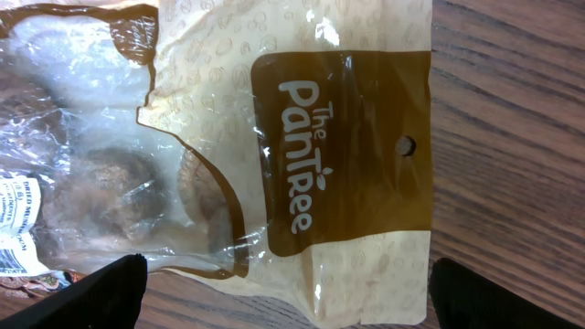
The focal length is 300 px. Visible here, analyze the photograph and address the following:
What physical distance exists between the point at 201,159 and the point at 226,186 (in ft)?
0.044

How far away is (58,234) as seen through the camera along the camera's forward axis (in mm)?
125

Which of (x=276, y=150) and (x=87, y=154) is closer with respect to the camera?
(x=276, y=150)

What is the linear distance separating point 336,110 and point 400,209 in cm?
4.8

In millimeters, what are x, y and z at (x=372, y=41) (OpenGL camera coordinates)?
(28, 42, -101)

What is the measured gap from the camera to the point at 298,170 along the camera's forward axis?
0.324 feet

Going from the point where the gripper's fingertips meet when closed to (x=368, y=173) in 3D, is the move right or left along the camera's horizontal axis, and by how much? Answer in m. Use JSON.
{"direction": "right", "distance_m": 0.029}

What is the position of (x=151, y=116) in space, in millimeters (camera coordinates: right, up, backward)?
(-52, 17, -110)

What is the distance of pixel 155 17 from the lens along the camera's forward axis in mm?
111

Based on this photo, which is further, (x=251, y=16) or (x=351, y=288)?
(x=351, y=288)

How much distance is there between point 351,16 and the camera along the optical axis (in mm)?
97

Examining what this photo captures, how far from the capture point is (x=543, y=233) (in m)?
0.113

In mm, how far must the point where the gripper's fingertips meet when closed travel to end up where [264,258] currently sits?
14

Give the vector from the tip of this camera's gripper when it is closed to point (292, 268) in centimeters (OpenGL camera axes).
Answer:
(0.1, -0.4, -1.5)

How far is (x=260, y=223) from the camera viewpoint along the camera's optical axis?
0.336 ft

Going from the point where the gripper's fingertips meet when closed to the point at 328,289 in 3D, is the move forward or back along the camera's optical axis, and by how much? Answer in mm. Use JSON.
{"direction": "forward", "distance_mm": 23}

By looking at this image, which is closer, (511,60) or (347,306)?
(511,60)

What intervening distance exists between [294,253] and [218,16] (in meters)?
0.087

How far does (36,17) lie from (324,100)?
116 mm

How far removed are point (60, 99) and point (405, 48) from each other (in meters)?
0.137

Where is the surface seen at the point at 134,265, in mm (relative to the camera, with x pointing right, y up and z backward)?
(-47, -31, -89)

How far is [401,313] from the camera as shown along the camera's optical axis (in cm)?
12.9

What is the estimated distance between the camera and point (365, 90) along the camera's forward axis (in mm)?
100

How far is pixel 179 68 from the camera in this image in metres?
0.104

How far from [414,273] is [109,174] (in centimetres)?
13.2
